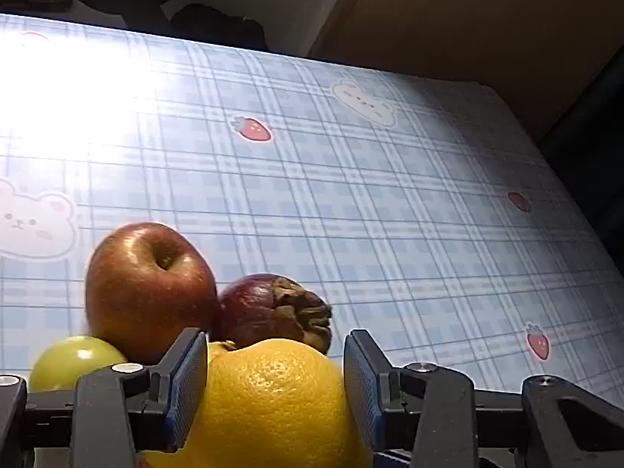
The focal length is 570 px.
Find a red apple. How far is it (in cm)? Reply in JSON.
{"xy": [151, 285], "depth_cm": 23.4}
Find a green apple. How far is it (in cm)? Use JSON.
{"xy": [71, 357], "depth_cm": 20.9}
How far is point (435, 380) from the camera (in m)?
0.099
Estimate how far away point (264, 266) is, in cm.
33.9
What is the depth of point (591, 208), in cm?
63.8
